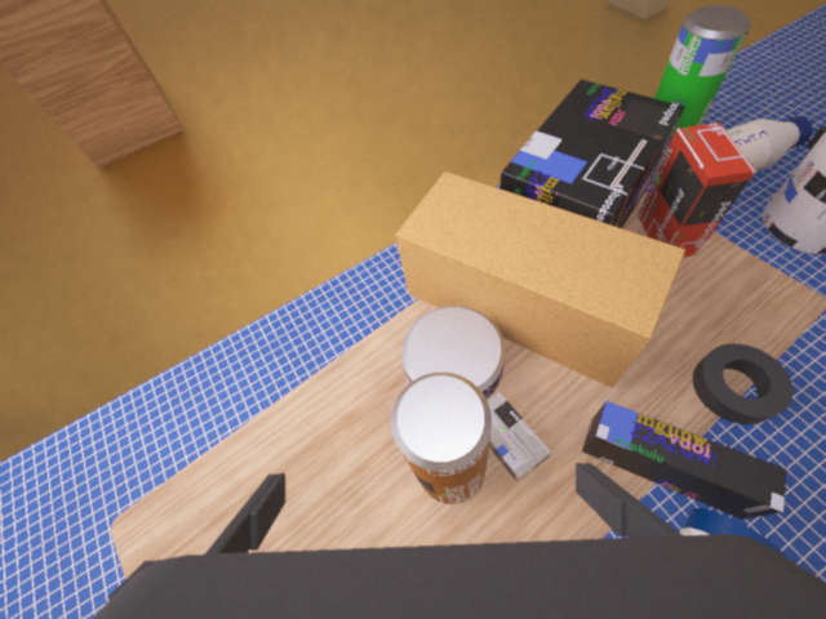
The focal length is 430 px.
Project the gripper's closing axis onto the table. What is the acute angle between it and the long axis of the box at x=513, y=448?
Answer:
57°.
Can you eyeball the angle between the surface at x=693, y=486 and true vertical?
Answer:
0°.
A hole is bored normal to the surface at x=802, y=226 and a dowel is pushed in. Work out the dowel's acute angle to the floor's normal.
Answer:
90°.
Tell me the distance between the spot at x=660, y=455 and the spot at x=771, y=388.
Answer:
0.120 m.
